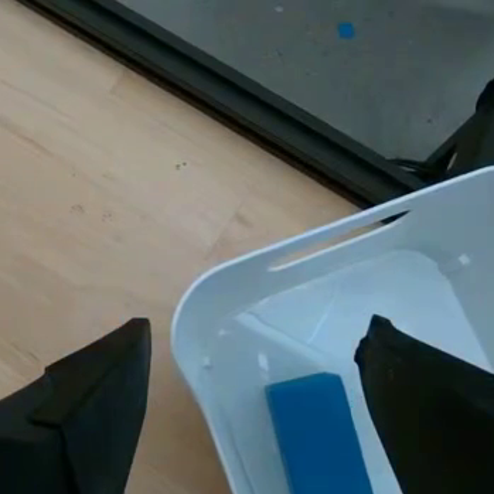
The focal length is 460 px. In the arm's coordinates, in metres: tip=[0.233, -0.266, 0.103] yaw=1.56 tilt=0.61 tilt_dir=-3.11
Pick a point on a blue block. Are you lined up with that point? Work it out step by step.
Blue block: at (320, 439)
Where the gripper would land, going straight down: (244, 354)
Gap right in the picture ≈ 0.028 m
Gap up in the picture ≈ -0.034 m
Picture right, in the arm's axes = (cos(yaw), sin(yaw)) = (cos(1.56), sin(1.56)) = (0.011, 1.000)
Picture up, in the arm's axes = (-sin(yaw), cos(yaw)) = (-1.000, 0.011)
Move = gap right × picture right + gap up × picture up = 0.028 × (0.011, 1.000) + (-0.034) × (-1.000, 0.011) = (0.034, 0.028) m
Target = tip + move = (0.233, -0.266) + (0.034, 0.028) = (0.267, -0.238) m
Length of the move = √(0.034² + 0.028²) = 0.044 m
Lined up (within 0.02 m)? 0.044 ≥ 0.02, so no
